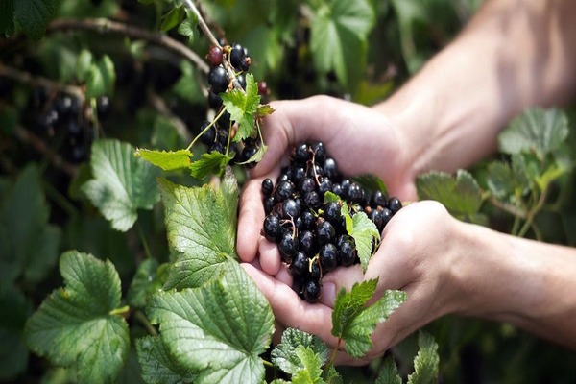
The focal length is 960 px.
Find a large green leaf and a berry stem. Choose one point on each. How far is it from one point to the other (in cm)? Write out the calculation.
Large green leaf: pixel (201, 229), depth ≈ 55.3 cm
Berry stem: pixel (205, 129), depth ≈ 57.2 cm
Difference across the image ≈ 5.9 cm
Depth difference = 57.2 - 55.3 = 1.9 cm
Straight-line distance = √(difference across the image² + depth difference²) = √(5.9² + 1.9²) = 6.2 cm
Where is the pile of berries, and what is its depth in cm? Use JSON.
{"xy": [317, 217], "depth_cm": 57.4}
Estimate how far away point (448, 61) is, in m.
0.797
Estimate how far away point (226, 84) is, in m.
0.579
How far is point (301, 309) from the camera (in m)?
0.560
